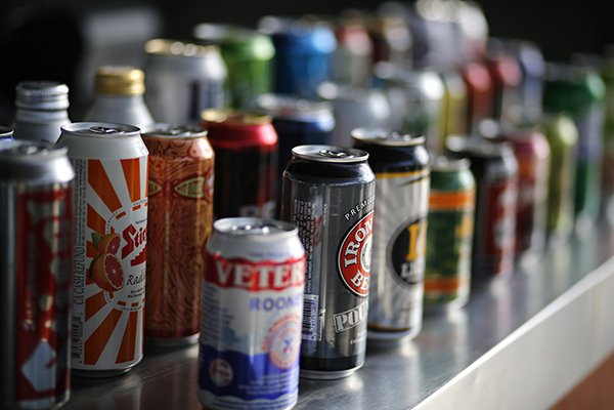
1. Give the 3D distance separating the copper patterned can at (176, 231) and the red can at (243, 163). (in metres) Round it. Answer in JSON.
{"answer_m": 0.1}
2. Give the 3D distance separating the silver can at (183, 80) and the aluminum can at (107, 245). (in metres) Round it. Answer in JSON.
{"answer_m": 0.3}
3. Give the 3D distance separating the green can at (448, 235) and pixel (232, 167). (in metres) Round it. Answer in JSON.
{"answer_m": 0.2}
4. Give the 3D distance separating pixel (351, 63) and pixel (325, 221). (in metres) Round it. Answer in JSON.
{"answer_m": 0.6}
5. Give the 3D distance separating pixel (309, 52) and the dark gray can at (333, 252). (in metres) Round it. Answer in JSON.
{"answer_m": 0.5}
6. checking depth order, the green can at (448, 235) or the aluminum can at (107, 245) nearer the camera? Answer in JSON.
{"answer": "aluminum can"}
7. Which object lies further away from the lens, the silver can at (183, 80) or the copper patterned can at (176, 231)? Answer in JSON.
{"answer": "silver can"}
